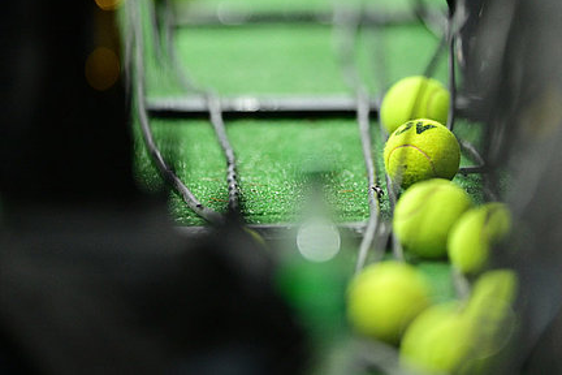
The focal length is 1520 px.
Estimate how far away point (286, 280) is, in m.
1.103
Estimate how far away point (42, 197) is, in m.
1.216
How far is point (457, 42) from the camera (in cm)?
153.5
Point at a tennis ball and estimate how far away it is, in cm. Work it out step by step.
Position in the image: (387, 300)
Endpoints: (353, 326), (420, 274)
Span in pixels = sqrt((420 - 353)^2 + (326 - 274)^2) = 85 px
Physical span ≈ 6.6 cm
Depth = focal length * physical span / span in pixels = 1520 * 6.6 / 85 = 118.0 cm
